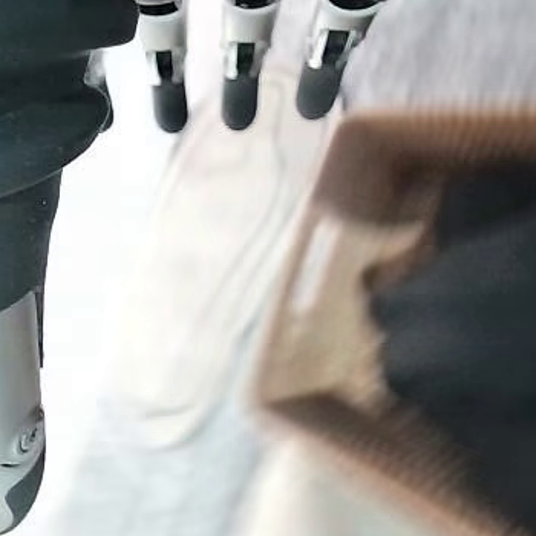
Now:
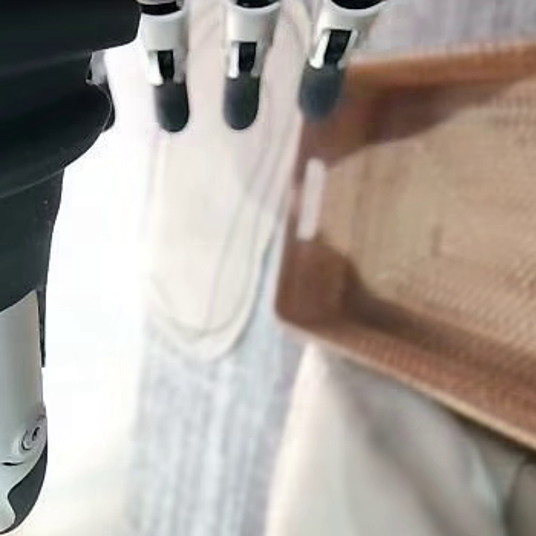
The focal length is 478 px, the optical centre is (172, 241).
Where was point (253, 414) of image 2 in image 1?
[198, 526]
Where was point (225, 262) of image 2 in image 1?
[201, 335]
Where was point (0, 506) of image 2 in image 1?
on the gripper
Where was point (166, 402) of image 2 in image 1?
[99, 490]
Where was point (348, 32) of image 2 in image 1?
on the gripper
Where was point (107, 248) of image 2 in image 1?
[78, 302]
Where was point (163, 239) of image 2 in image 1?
[138, 300]
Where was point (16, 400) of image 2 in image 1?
on the gripper
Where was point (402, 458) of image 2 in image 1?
out of view
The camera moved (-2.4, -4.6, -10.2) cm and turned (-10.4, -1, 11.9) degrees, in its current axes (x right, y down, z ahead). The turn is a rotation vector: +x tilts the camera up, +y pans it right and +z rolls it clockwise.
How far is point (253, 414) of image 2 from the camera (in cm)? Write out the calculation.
In image 1: (198, 526)
Lens distortion: small
With the camera's turn undone = (198, 526) rotated by (10.4, 1, -11.9) degrees = (249, 409)
Shift in y = 409 - 414 = -5 px, too small to triangulate
Depth ≈ 87.6 cm
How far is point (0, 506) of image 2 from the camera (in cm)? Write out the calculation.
In image 1: it moves with the camera, so can't triangulate
Depth ≈ 7.8 cm
